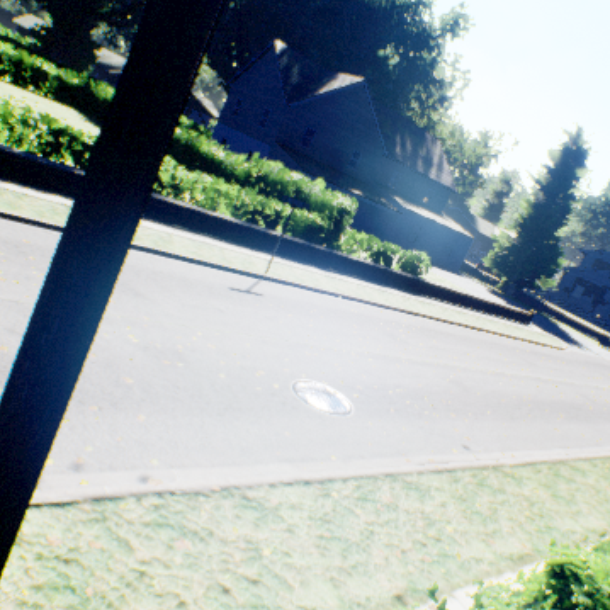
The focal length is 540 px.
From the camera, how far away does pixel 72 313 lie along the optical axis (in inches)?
80.6

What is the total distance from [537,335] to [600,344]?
1406cm

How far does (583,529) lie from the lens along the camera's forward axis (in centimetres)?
847

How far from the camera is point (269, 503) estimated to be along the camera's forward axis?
6.24m

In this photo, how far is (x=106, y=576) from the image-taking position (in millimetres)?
4668

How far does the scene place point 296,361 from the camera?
10974 millimetres

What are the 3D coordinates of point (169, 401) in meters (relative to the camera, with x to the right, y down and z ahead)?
(-1.74, 1.27, 7.74)

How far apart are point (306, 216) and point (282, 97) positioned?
904 inches

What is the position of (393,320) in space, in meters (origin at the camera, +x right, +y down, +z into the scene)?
(3.05, 0.50, 18.13)

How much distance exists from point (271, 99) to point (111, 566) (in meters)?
41.2

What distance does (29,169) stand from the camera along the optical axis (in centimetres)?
1537

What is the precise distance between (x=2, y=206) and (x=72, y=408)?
7.71 meters

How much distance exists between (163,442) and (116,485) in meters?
0.99

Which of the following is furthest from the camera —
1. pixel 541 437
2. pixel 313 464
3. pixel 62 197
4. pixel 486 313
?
pixel 486 313

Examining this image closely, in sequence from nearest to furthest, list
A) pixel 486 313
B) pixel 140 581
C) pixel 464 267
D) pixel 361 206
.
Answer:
1. pixel 140 581
2. pixel 486 313
3. pixel 361 206
4. pixel 464 267

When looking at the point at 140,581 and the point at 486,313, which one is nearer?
the point at 140,581

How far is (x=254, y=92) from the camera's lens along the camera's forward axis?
44134mm

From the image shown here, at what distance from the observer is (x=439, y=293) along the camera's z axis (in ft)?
85.8

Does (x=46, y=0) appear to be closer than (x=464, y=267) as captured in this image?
No

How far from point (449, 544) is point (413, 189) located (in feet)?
150

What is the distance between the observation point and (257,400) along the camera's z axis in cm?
875

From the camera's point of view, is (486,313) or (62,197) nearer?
(62,197)

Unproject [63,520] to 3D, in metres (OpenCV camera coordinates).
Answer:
(-1.96, 1.79, 5.06)
